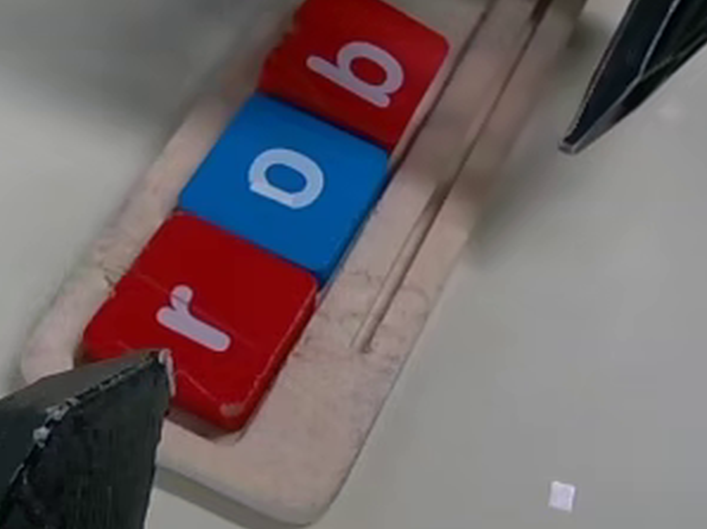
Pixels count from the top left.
The point at (603, 212) appears at a camera distance of 192mm.
The point at (224, 418) appears at a camera distance of 157mm.
The point at (418, 487) appears at a camera distance of 161mm.
The point at (442, 115) appears at a camera distance of 198mm.
The point at (368, 160) appears at a camera distance of 184mm.
The point at (91, 345) appears at a camera distance of 161mm.
The distance between the lens and the point at (366, 195) is 180mm.
